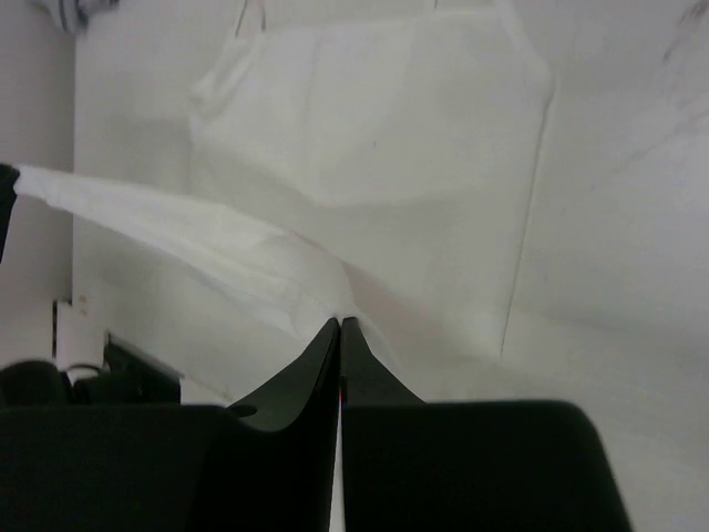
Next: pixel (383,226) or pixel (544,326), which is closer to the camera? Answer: pixel (544,326)
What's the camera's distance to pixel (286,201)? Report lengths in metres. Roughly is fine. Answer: 0.34 metres
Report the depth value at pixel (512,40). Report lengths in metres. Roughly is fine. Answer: 0.22 metres
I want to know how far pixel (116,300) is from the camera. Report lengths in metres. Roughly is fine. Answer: 0.55 metres
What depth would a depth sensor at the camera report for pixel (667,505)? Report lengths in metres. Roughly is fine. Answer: 0.19 metres
